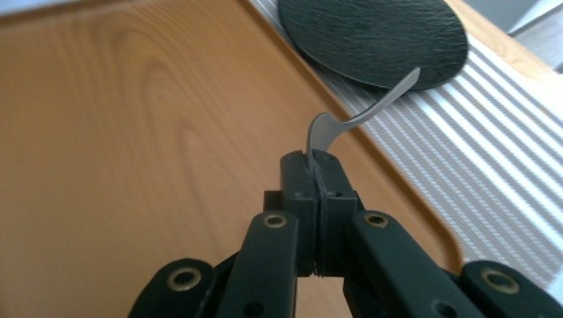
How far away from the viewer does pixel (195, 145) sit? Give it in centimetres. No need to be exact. About 22 centimetres.
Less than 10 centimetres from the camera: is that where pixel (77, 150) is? No.
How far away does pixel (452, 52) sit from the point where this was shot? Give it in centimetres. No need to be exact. About 30 centimetres.
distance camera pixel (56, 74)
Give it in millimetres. About 236 millimetres.
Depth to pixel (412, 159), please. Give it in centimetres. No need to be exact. About 25 centimetres.
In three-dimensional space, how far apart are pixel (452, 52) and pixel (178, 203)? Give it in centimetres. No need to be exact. About 31 centimetres.
